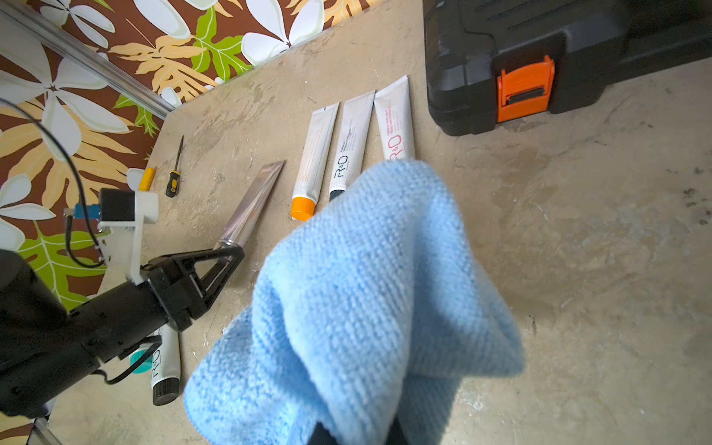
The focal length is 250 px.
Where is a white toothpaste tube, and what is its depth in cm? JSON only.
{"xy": [357, 107], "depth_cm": 33.5}
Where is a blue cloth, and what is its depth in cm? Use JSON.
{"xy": [379, 316], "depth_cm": 6.3}
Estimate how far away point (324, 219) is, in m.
0.080
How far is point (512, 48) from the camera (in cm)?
18.0
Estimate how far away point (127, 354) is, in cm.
24.1
